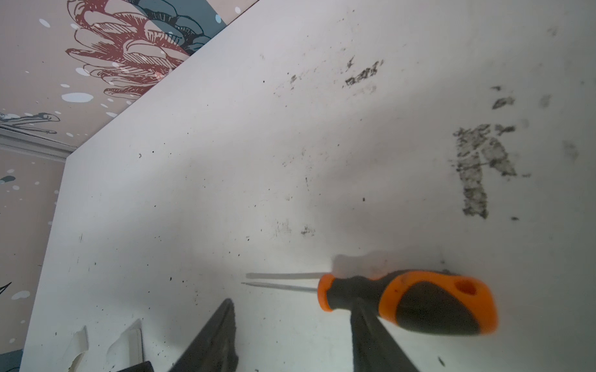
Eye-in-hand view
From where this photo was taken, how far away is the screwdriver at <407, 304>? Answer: Looks like 104 mm.
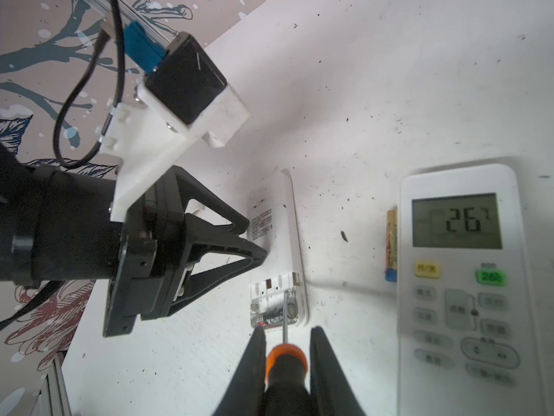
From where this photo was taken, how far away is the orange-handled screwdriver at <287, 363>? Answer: Looks like 73 mm.
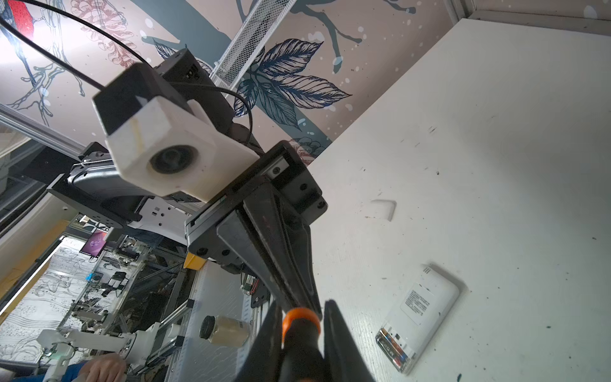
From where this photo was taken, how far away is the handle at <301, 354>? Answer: Looks like 65 mm.
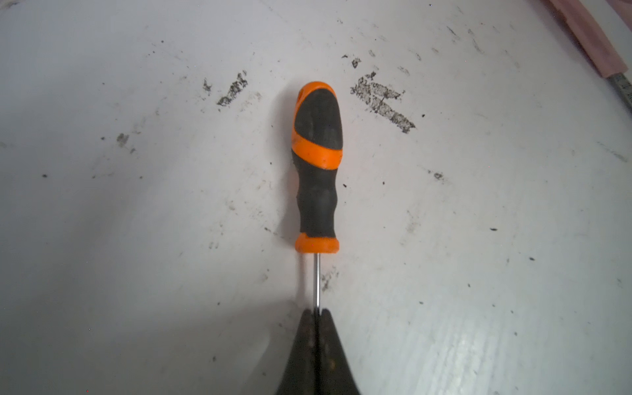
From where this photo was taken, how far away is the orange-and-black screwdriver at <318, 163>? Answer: Looks like 100 mm.
